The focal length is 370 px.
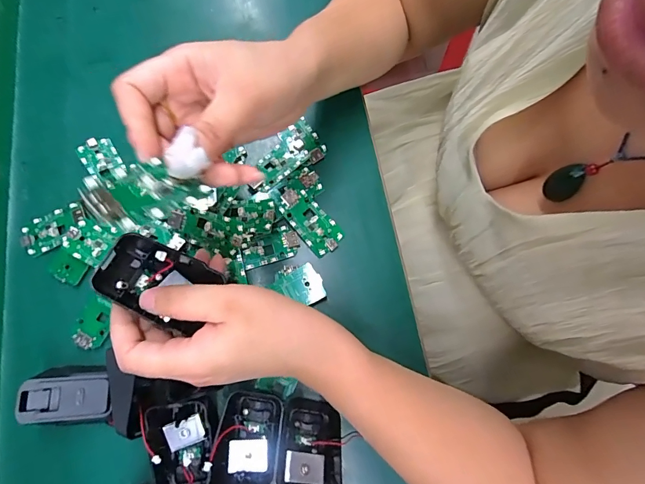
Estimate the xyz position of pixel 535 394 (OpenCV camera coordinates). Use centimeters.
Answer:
(20.1, 14.6, 36.9)

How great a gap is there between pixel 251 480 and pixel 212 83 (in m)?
0.256

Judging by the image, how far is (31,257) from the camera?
12.36 inches

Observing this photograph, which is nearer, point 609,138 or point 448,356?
point 609,138

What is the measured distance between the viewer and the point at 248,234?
12.32 inches

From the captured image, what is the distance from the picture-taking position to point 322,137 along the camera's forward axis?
0.358 metres

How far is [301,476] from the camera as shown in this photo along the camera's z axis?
258mm

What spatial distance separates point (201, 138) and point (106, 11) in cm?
33.4

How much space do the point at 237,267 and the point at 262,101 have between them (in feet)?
0.489

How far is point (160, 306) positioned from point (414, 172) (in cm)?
28.6

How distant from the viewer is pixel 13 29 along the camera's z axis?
129.7 centimetres

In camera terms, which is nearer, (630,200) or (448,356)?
(630,200)

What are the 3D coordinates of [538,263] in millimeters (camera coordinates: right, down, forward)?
(127, 13, 230)

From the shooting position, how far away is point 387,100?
516 millimetres

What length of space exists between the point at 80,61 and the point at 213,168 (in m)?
0.301

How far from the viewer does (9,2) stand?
1.269 m

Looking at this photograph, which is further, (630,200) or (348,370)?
(348,370)

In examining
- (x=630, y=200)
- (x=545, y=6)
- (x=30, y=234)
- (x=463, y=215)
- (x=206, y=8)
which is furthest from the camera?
(x=206, y=8)

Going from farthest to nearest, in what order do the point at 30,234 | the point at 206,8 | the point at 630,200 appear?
1. the point at 206,8
2. the point at 30,234
3. the point at 630,200

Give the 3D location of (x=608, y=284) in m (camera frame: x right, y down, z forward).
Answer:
(0.141, 0.021, 0.194)

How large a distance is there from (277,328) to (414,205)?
223 millimetres

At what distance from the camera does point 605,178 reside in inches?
7.50

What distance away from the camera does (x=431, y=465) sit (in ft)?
0.742
